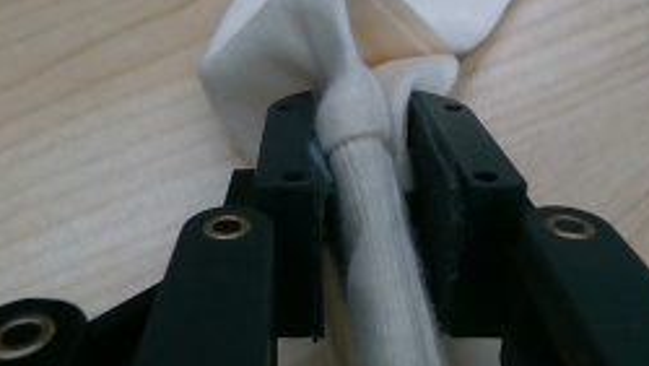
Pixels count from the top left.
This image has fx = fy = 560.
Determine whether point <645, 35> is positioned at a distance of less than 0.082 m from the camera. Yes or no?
No

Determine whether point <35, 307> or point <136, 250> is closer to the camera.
Point <35, 307>

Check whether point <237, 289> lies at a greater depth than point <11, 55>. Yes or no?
No

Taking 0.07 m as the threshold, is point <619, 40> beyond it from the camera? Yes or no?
Yes

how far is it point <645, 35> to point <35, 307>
About 0.154 m

